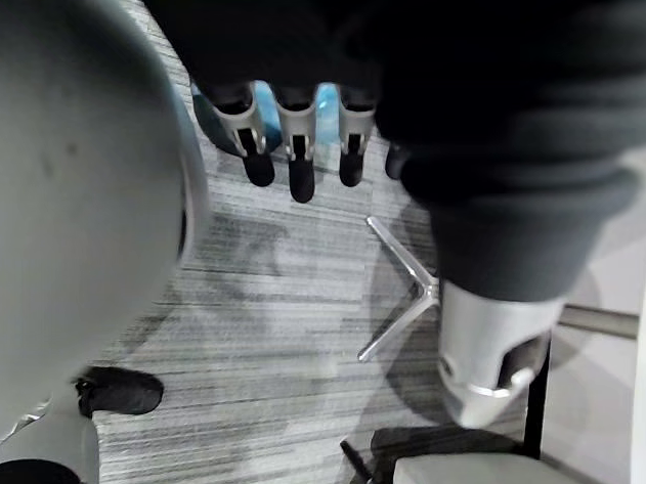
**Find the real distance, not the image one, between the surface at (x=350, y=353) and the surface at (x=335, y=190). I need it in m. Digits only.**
0.367

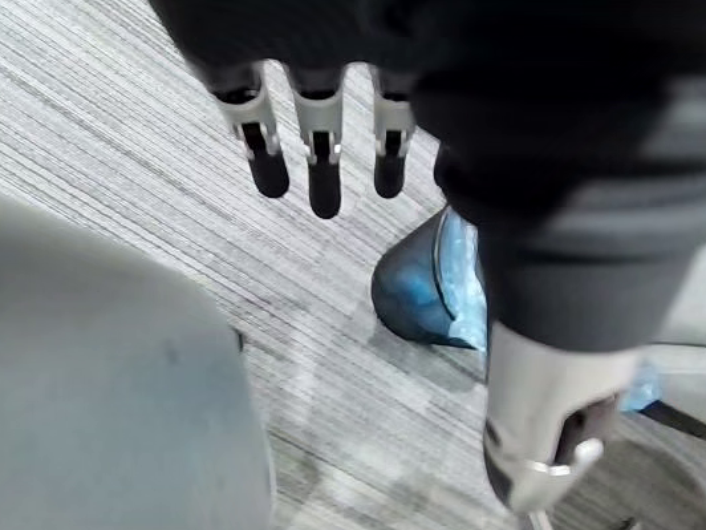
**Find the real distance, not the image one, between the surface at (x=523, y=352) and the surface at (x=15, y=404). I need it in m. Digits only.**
0.156

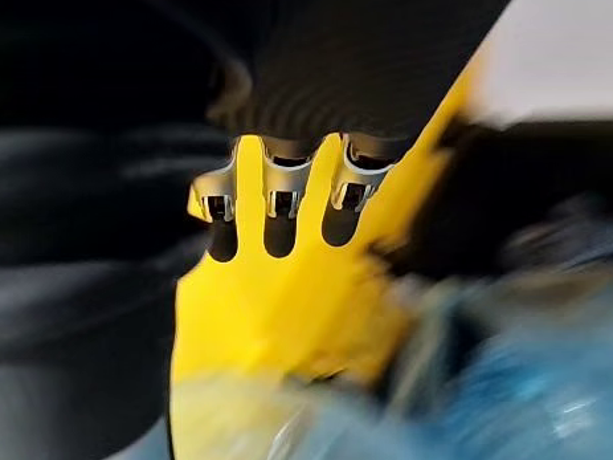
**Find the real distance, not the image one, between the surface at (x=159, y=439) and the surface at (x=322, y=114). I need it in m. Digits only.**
0.065

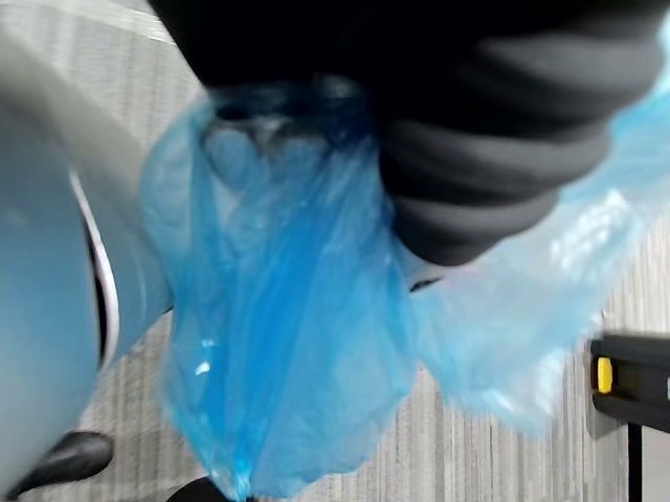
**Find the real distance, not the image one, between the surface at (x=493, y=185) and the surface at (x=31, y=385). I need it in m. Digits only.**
0.205

